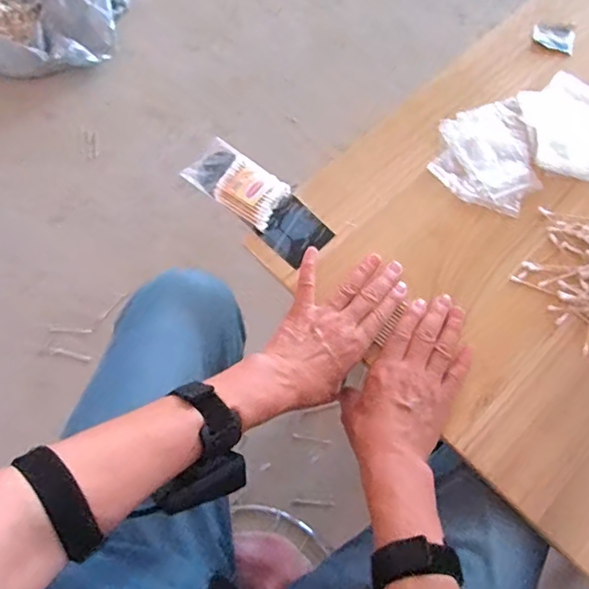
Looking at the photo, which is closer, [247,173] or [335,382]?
[335,382]

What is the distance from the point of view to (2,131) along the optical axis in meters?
1.21

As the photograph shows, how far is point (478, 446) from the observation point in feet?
1.53

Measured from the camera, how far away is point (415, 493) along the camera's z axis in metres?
0.39

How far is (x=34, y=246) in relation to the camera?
1058 millimetres

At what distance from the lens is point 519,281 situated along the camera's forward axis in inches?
20.74

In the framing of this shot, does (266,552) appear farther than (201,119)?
No

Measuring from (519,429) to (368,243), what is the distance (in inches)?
9.17

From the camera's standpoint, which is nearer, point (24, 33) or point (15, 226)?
point (15, 226)

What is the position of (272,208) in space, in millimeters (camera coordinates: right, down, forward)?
(-23, -92, 546)

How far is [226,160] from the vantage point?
0.58 metres

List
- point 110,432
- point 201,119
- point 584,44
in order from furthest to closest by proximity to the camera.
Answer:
point 201,119 → point 584,44 → point 110,432

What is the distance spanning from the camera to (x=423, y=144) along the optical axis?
23.23 inches

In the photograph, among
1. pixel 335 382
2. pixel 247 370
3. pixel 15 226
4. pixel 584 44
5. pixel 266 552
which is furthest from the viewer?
pixel 15 226

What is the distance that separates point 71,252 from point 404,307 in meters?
0.79

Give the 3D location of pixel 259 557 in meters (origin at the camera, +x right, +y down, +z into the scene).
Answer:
(-0.035, 0.260, 0.508)

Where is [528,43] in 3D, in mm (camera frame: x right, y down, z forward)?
(300, -322, 649)

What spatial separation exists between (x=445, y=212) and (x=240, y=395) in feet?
1.03

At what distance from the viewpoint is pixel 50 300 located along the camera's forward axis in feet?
3.34

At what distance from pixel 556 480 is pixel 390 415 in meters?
0.17

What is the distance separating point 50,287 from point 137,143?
0.40m

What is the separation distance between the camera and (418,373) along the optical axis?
1.535 ft

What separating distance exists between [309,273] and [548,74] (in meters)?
0.41
